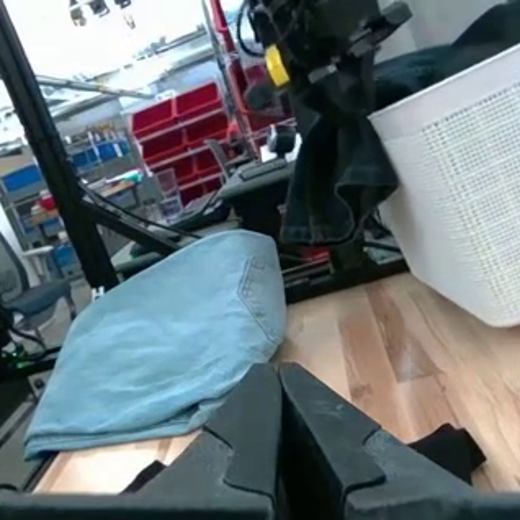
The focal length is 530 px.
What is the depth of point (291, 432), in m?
0.084
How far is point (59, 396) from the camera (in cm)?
65.8
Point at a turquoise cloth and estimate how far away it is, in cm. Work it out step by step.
Location: (169, 337)
Edges: (28, 429), (281, 286)
Size in the image = sqrt((281 - 28)^2 + (429 - 286)^2) = 291 px
Physical size ≈ 35.3 cm
Depth = focal length * physical size / size in the image = 530 * 35.3 / 291 = 64.3 cm
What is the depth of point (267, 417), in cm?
7.8
